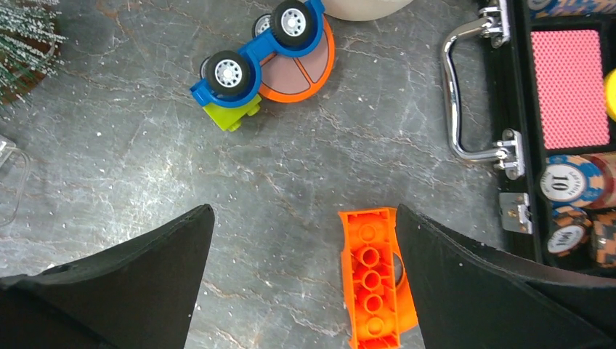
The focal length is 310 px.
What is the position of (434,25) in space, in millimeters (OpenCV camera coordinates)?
(102, -120, 249)

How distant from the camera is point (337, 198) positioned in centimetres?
23.6

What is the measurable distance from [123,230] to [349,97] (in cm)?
19.1

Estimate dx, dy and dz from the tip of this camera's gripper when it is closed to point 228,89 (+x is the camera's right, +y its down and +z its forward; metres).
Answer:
(-0.043, -0.066, 0.027)

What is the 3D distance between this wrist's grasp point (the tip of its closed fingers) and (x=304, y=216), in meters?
0.084

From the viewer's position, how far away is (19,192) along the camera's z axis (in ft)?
0.701

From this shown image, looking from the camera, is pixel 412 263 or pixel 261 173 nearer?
pixel 412 263

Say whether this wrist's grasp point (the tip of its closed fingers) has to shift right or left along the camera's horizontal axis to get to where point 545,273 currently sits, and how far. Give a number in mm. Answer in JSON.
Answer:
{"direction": "right", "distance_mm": 56}

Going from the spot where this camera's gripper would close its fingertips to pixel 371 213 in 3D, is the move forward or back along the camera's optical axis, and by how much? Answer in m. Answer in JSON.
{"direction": "forward", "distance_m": 0.069}

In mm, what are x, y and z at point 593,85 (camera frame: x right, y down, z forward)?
(219, -69, 237)

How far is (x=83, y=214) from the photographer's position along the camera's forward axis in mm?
217

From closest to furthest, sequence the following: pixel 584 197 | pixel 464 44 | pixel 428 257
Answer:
pixel 428 257, pixel 584 197, pixel 464 44

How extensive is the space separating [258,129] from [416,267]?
15.2cm

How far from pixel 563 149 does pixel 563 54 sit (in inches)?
2.84

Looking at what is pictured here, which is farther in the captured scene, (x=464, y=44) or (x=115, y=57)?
(x=464, y=44)

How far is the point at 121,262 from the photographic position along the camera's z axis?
8.0cm

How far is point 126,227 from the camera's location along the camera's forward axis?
220 mm

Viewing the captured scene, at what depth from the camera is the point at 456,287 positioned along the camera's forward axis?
0.297 feet

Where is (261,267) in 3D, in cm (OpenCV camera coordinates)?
(-3.2, 6.6, 22.8)

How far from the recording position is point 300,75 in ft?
0.657

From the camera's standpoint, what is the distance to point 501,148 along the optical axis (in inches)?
8.55

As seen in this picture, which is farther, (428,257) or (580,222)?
(580,222)

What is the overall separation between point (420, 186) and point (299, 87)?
0.394 feet

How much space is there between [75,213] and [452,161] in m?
0.281

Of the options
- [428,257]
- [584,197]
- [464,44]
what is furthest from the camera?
[464,44]

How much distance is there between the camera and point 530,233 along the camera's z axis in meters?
0.214

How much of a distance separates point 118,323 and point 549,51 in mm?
307
